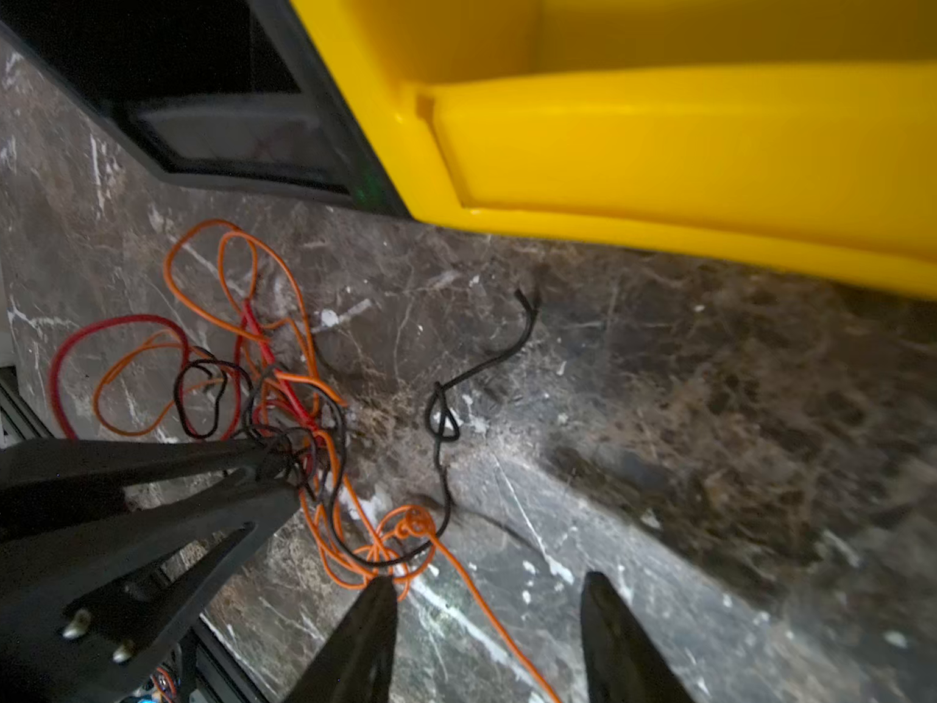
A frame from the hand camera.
Looking at this frame, how far are the fingertips from the small orange knot at column 413, row 526? Use a full sentence.
Measured from the fingertips, the small orange knot at column 413, row 526 is 6.5 cm away.

